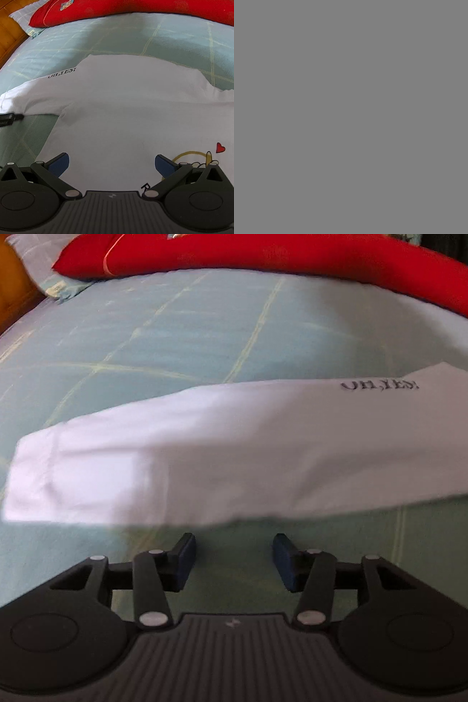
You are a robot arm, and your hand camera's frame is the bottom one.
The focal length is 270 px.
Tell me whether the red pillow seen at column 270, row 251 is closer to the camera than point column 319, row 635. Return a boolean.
False
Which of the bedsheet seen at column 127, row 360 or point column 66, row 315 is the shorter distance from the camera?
The bedsheet seen at column 127, row 360, by the look of it.
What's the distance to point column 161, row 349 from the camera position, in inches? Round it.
Close to 10in.
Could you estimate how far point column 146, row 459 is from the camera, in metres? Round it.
0.17m, roughly.
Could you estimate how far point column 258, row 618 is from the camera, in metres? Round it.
Estimated at 0.06m.
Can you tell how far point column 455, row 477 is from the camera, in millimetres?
Roughly 155mm from the viewpoint.
